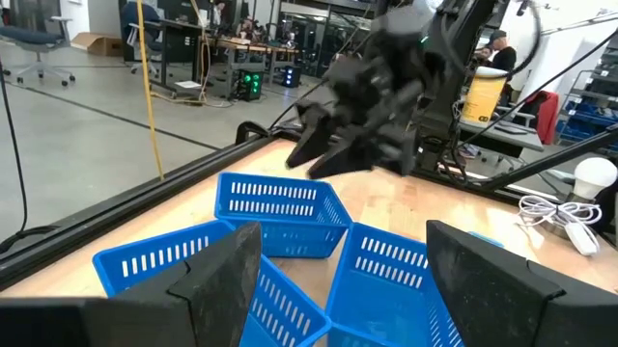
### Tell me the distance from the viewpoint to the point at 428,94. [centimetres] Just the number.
44.6

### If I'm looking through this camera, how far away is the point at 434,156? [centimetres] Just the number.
73.2

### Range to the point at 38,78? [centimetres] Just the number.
385.0

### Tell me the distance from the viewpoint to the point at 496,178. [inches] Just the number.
28.4

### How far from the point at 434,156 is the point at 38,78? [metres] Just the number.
4.973

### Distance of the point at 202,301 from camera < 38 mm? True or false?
false

